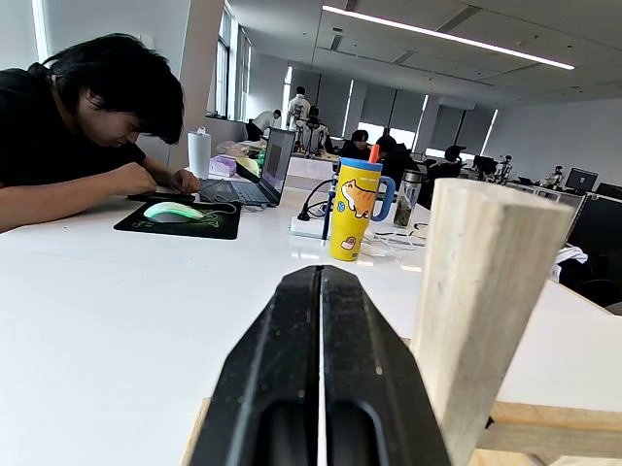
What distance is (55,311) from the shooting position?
341mm

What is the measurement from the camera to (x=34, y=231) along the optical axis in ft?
1.718

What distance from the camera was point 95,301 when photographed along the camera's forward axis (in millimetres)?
368

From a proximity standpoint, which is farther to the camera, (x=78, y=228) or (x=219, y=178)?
(x=219, y=178)

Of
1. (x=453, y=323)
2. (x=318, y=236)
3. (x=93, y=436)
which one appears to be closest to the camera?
(x=453, y=323)

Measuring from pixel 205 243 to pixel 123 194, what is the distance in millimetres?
254

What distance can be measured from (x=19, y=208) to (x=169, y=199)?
31.7 centimetres

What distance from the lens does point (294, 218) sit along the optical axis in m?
0.778

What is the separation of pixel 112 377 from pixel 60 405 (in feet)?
0.133

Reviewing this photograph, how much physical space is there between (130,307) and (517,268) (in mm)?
414

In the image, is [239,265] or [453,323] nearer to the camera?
[453,323]

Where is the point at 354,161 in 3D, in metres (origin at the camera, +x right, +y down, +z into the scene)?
(0.072, -0.181, 0.575)

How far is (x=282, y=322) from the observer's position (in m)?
0.066

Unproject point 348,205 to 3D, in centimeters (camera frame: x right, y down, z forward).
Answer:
(6.2, -9.8, 58.9)

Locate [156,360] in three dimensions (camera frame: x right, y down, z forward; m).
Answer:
(-0.162, 0.108, 0.299)

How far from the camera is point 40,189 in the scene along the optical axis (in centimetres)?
55.7

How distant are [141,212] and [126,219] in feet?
0.197

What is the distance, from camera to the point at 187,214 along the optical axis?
688 millimetres

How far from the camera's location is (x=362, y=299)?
0.078m

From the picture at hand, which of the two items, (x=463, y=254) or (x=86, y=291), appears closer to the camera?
(x=463, y=254)

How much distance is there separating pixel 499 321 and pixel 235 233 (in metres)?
0.646

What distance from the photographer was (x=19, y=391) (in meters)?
0.241

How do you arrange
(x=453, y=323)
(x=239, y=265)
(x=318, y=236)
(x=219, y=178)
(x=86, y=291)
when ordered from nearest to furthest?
(x=453, y=323) → (x=86, y=291) → (x=239, y=265) → (x=318, y=236) → (x=219, y=178)
